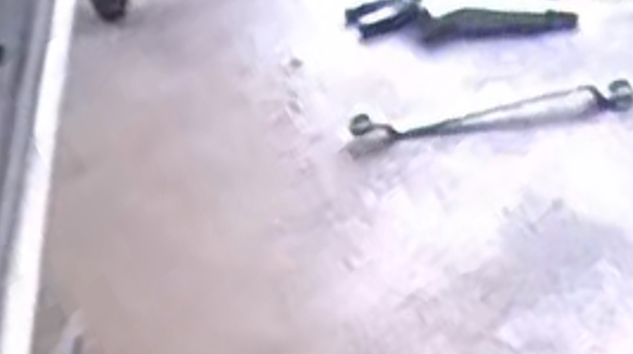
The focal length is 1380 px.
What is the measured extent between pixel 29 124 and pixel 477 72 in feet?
1.87

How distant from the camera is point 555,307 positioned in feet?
2.62

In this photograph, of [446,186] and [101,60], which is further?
[101,60]

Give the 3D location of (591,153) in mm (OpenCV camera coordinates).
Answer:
(183, -16, 914)

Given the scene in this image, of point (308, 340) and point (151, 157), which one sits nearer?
point (308, 340)

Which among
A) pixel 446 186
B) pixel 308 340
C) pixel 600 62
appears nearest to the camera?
pixel 308 340

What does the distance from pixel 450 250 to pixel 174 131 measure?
236 mm

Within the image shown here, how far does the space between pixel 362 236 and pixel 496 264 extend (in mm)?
88

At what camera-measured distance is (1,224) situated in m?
0.42

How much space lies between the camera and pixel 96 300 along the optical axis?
0.84m

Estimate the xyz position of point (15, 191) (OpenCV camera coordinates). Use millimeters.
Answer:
(-95, 5, 436)

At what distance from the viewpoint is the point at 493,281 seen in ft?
2.69

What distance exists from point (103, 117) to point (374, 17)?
221 millimetres

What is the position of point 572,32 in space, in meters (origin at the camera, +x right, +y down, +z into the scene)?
(0.190, -0.108, 1.019)

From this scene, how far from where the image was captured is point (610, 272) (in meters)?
0.82

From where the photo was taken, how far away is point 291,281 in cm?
83.5

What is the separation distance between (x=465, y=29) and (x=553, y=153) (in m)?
0.15

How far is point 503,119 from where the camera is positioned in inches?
37.27

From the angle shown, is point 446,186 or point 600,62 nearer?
point 446,186

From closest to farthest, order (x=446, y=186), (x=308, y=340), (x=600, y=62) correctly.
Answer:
(x=308, y=340) → (x=446, y=186) → (x=600, y=62)

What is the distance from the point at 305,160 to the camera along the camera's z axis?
0.93 m

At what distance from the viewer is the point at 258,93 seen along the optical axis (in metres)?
0.99

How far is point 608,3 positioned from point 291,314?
39.7 centimetres
